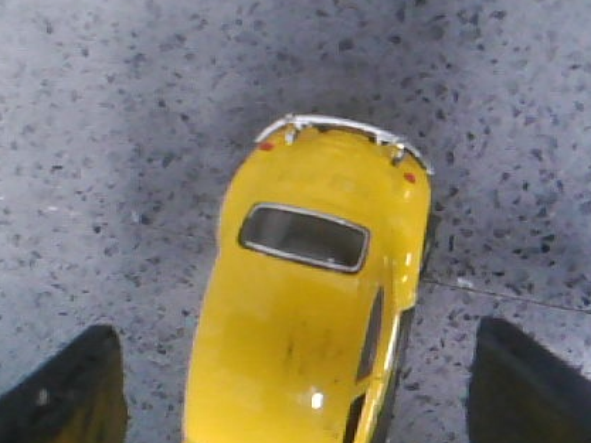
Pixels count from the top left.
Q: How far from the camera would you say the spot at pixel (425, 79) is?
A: 15.5 centimeters.
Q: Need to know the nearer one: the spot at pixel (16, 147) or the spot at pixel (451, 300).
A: The spot at pixel (451, 300).
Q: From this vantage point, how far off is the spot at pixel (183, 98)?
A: 17.3 centimeters.
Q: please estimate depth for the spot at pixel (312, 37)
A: 16.1 centimeters.
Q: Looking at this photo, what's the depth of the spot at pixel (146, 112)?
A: 17.6 centimeters.
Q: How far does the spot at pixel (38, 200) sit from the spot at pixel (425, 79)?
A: 10.7 centimeters.
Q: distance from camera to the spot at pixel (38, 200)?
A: 18.9 centimeters.
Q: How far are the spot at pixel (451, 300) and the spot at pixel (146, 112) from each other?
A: 8.8 centimeters.
